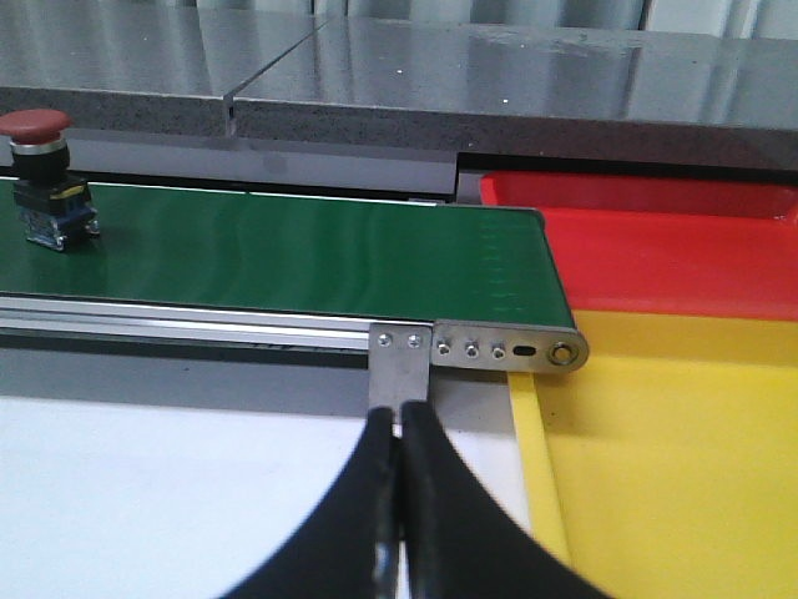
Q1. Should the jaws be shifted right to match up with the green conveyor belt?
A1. nope

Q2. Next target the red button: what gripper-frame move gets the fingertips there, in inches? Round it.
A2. left: 8, up: 1 and forward: 10

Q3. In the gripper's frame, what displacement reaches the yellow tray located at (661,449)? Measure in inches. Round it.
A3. right: 6, down: 5 and forward: 7

